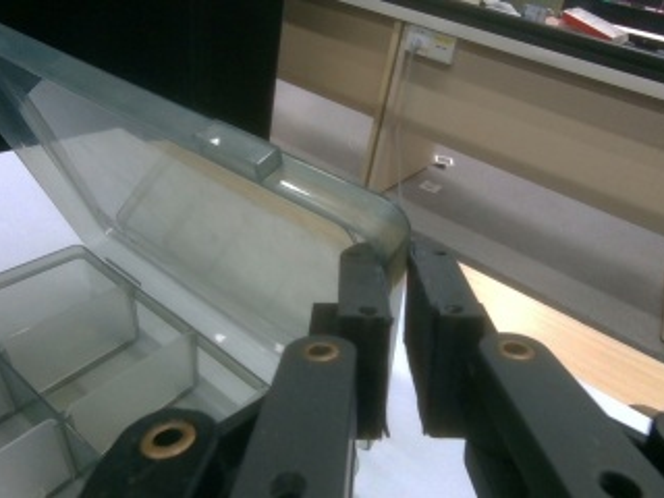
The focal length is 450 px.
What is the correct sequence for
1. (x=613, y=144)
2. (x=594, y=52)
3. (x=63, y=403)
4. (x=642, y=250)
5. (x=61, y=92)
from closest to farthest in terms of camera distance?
(x=61, y=92)
(x=63, y=403)
(x=594, y=52)
(x=613, y=144)
(x=642, y=250)

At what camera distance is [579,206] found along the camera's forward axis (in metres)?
2.210

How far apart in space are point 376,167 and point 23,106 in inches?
64.94

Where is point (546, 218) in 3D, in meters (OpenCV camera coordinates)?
(0.989, -0.139, 2.029)

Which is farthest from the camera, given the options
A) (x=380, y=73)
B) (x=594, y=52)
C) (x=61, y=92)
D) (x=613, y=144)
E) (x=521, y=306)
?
(x=380, y=73)

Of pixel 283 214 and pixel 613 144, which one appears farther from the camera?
pixel 613 144

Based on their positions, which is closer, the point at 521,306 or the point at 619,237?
the point at 521,306

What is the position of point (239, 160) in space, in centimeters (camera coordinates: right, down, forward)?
(-2.3, -2.2, 11.4)

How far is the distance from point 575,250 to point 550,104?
29.71 inches

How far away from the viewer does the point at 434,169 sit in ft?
7.479

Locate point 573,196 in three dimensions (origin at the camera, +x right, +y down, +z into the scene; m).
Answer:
(0.793, -0.174, 1.439)

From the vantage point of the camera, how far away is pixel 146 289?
0.244 metres

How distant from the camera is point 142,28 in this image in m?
1.010

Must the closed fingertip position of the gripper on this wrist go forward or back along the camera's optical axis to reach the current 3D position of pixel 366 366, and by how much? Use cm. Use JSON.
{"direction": "back", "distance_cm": 3.4}

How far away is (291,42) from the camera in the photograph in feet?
5.798

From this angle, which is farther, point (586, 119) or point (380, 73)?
point (380, 73)

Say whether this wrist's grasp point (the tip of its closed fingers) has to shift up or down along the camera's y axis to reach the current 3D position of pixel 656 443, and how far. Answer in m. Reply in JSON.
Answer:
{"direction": "down", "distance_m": 0.017}

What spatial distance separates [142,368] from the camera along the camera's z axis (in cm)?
20.2

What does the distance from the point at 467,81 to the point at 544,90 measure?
0.244 metres

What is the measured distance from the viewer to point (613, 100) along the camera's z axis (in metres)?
1.250

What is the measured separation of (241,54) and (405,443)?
1.186 metres

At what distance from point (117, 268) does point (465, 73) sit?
56.96 inches

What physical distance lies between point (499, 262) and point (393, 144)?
61.6 cm

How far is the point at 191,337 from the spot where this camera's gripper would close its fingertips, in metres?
0.137

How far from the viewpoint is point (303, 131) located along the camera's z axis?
2.385 meters

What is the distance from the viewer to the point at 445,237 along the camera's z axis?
5.722 ft

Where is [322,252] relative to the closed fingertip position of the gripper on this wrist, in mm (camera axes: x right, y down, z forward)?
(-17, -6, 23)
